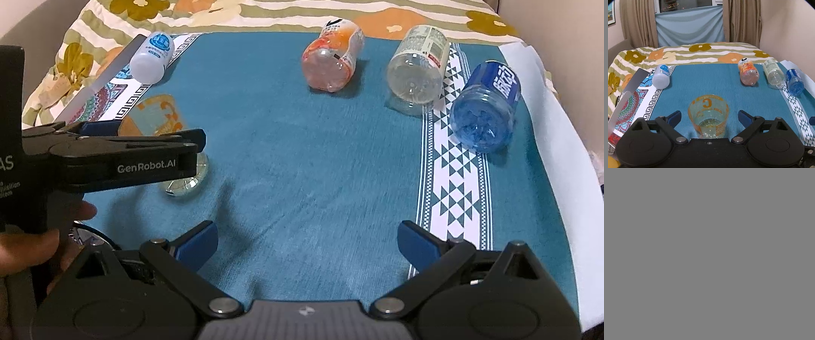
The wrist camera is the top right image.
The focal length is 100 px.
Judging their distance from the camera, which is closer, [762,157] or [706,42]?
[762,157]

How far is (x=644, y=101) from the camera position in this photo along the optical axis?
0.26 metres

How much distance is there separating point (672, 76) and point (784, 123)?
1.220 ft

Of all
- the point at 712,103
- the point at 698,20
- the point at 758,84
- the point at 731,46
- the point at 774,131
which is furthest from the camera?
the point at 698,20

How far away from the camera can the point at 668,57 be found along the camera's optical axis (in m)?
0.96

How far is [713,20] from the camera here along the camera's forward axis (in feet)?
4.06

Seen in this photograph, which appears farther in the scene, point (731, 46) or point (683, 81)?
point (731, 46)

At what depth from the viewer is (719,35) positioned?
1.43 meters

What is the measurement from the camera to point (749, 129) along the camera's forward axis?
72 mm

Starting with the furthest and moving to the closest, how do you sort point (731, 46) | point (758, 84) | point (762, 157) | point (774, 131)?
point (731, 46), point (758, 84), point (774, 131), point (762, 157)

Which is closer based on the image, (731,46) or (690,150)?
(690,150)

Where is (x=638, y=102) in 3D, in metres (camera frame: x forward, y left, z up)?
(0.258, 0.241, -0.045)

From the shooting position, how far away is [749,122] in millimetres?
106

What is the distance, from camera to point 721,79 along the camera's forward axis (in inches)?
12.65

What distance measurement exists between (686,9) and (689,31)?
0.40 metres

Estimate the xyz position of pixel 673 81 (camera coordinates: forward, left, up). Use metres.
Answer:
(0.329, 0.132, 0.029)

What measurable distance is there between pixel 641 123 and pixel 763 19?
160.1 centimetres

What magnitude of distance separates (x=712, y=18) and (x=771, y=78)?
4.774ft

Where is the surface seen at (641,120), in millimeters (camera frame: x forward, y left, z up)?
(77, 70, -32)

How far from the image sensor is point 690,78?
13.20 inches

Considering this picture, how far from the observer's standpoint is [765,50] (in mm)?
1130

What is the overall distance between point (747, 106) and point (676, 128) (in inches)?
7.09

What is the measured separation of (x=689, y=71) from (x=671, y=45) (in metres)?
1.42
